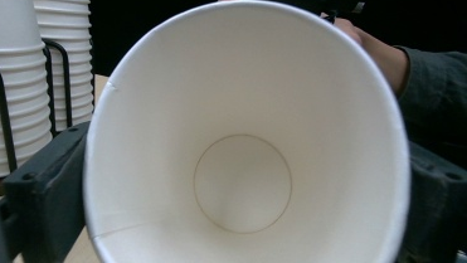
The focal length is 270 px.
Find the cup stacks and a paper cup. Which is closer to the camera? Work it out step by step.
Cup stacks: pixel (3, 68), depth: about 22.7 cm
Paper cup: pixel (244, 150), depth: about 11.9 cm
Comparison: 11.9 < 22.7
Closer: paper cup
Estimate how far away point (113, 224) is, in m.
0.07
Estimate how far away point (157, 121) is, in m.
0.09
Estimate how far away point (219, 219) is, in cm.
11.5
